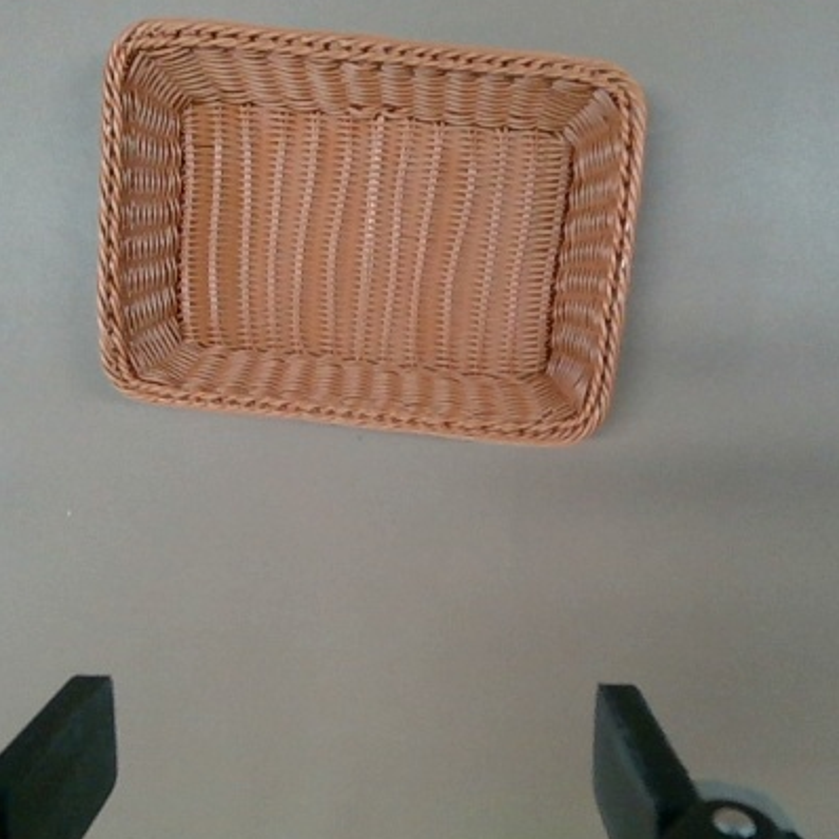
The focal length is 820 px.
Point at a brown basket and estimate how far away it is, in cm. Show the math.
Pixel: (374, 232)
Edges: (101, 206), (628, 258)
Apparent size = √((628 - 101)² + (258 - 206)²) = 530 px
Physical size ≈ 34.4 cm
Distance = focal length × physical size / apparent size = 820 × 34.4 / 530 = 53.2 cm
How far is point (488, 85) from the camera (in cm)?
52.2
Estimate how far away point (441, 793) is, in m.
0.667
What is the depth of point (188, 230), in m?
0.589
